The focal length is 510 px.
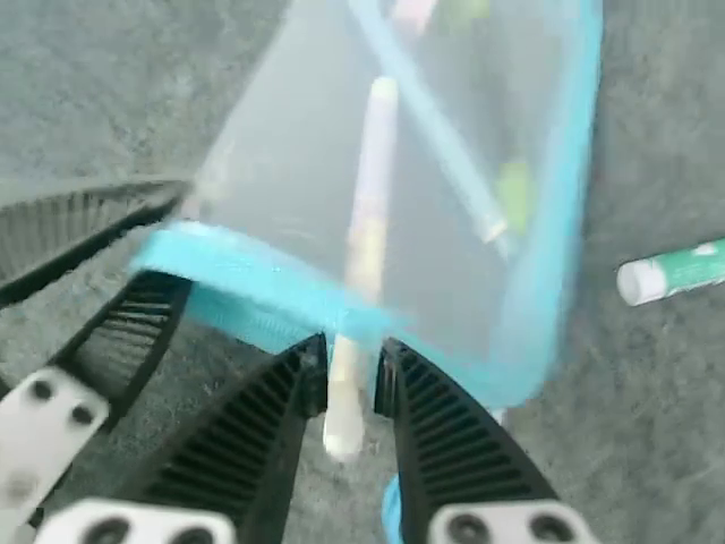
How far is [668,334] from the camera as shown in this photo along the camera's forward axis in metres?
0.26

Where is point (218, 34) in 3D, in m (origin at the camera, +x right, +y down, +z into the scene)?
(-0.075, -0.114, 0.246)

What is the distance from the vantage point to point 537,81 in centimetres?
25.3

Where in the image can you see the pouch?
(283,147)

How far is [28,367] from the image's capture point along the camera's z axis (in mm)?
240

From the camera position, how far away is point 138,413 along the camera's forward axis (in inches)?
9.52

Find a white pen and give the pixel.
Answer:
[372, 193]

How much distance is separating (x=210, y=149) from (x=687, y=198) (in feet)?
0.78

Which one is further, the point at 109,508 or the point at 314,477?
the point at 314,477

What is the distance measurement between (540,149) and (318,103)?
0.366 ft

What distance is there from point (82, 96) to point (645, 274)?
27.8cm

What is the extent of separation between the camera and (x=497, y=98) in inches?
9.95

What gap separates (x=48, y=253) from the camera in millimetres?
128

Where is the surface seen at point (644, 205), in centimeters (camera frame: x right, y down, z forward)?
(13.5, -3.3, 25.7)

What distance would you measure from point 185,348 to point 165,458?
0.17 m

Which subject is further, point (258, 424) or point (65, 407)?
point (65, 407)

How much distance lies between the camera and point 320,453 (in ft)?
0.81

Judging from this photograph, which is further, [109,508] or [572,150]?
[572,150]

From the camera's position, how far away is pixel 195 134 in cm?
24.5
